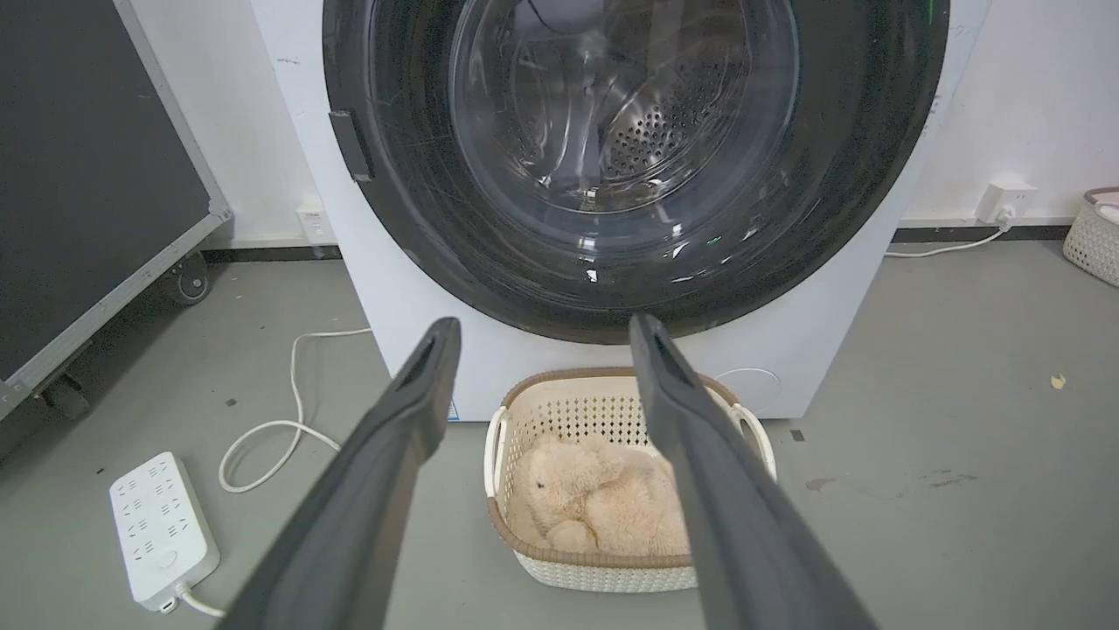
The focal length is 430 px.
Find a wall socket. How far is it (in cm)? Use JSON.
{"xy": [1008, 193], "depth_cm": 90.4}
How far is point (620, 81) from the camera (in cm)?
40.6
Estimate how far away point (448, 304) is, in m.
0.518
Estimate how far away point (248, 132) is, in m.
0.952
